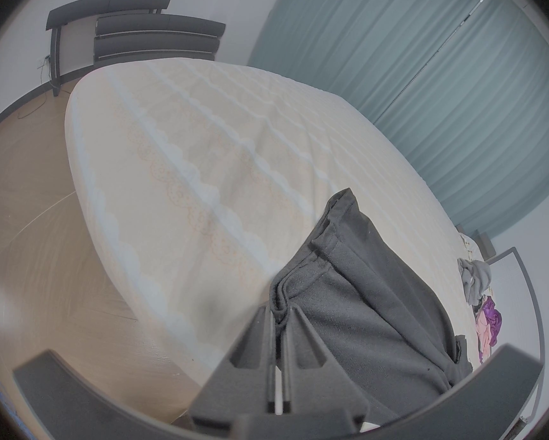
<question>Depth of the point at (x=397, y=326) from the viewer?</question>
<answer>0.133 meters</answer>
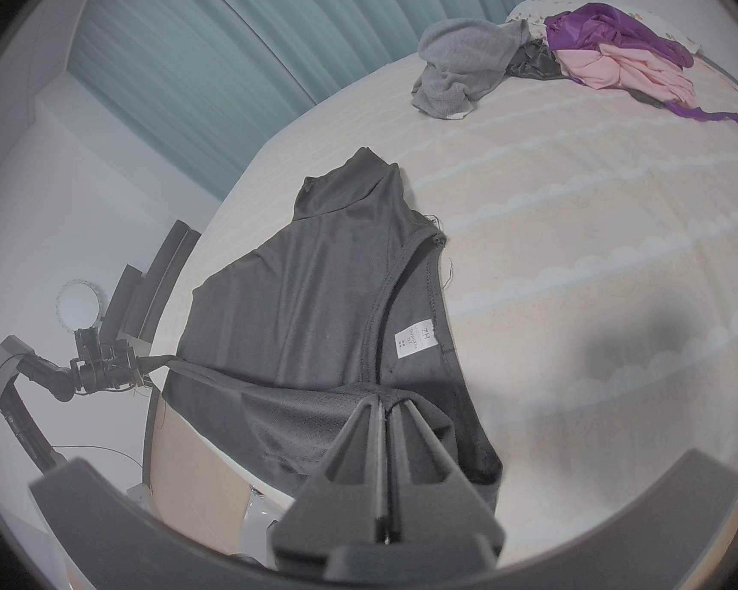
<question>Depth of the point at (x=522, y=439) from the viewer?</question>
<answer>0.098 meters</answer>
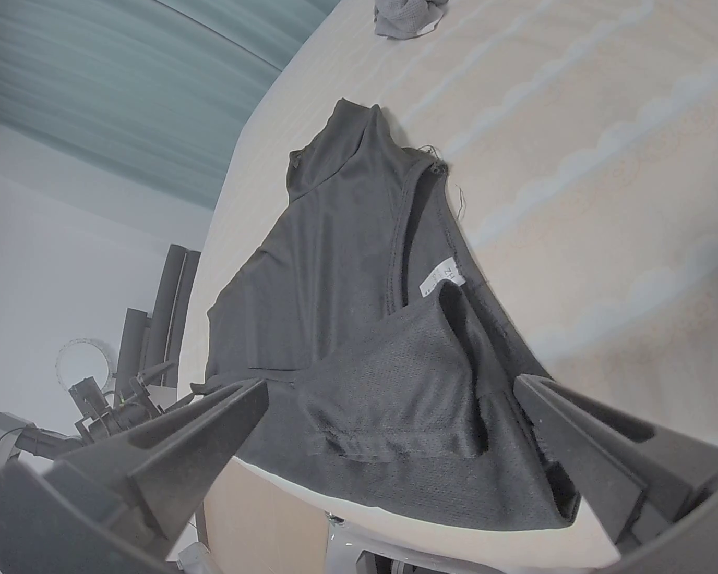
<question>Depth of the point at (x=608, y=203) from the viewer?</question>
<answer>0.096 meters</answer>
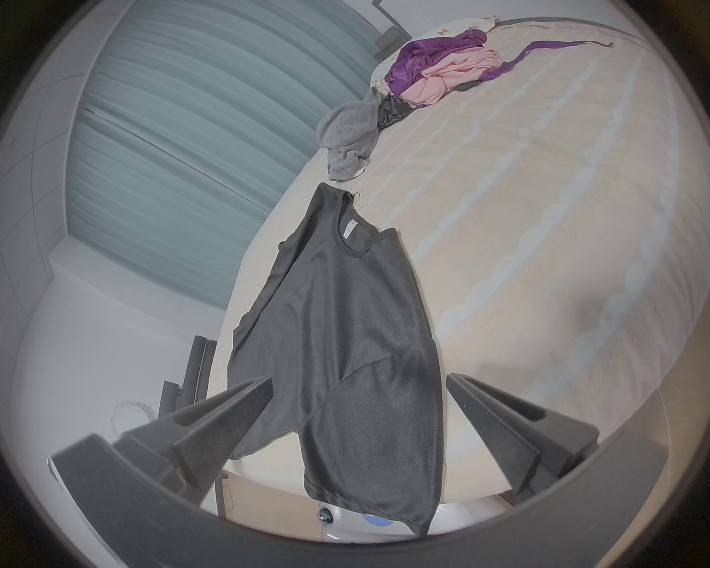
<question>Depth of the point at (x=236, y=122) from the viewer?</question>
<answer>1.013 meters</answer>
